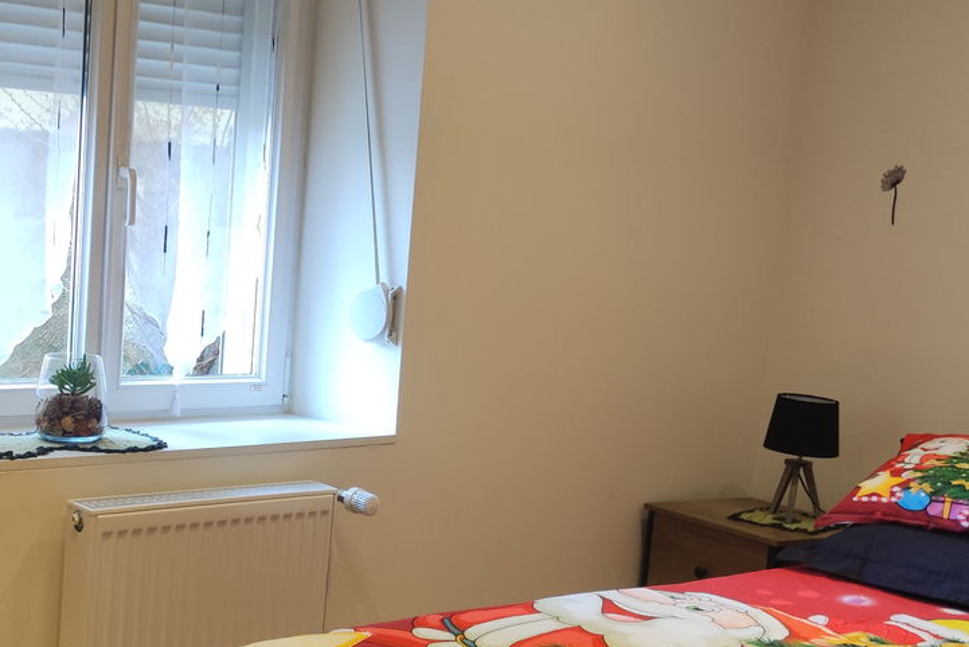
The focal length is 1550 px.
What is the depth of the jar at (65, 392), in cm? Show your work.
Opposite edges: (68, 358), (68, 441)
Actual span ≈ 17.0 cm
Apparent span = 441 − 358 = 83 px
Distance from the camera = focal length × actual span ÷ apparent span = 1550 × 17.0 ÷ 83 = 317.5 cm
